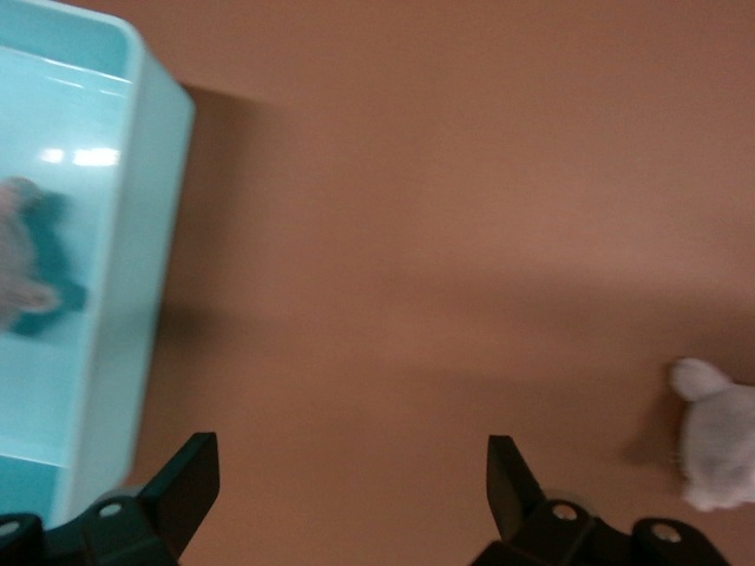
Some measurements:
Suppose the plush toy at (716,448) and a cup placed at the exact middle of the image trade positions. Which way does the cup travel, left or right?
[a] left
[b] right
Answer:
b
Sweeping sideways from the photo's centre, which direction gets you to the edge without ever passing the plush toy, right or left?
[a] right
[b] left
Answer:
b
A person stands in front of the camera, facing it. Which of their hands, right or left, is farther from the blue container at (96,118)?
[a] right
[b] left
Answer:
b
